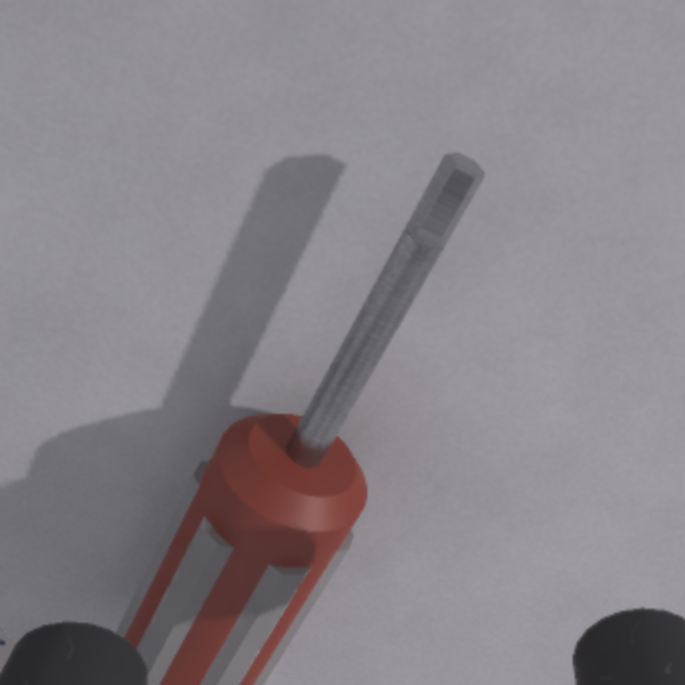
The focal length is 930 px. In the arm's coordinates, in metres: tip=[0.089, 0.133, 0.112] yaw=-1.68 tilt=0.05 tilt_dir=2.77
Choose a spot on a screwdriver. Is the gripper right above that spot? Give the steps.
Screwdriver: at (280, 493)
Going straight down, the gripper lands at: (389, 398)
Error right in the image ≈ -0.013 m
Error up in the image ≈ 0.000 m
Image right, in the arm's axes = (cos(yaw), sin(yaw)) = (cos(-1.68), sin(-1.68)) = (-0.109, -0.994)
Image up, in the arm's axes = (-sin(yaw), cos(yaw)) = (0.994, -0.109)
Move = error right × image right + error up × image up = -0.013 × (-0.109, -0.994) + 0.000 × (0.994, -0.109) = (0.001, 0.013) m
New position = tip + move = (0.089, 0.133) + (0.001, 0.013) = (0.090, 0.146) m
Distance to move = √(0.001² + 0.013²) = 0.013 m
Lined up (within 0.02 m)? 0.013 < 0.02, so yes
